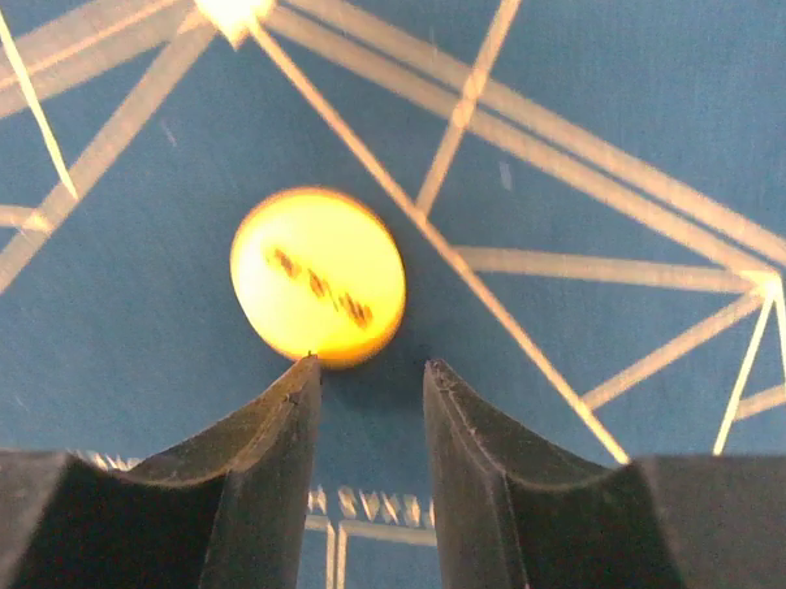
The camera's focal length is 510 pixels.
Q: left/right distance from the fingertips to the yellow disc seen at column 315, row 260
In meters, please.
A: 0.014 m to the left
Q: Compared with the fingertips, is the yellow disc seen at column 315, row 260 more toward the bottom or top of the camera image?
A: top
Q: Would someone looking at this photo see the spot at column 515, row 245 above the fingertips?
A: yes
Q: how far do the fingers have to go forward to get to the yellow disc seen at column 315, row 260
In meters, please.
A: 0.011 m
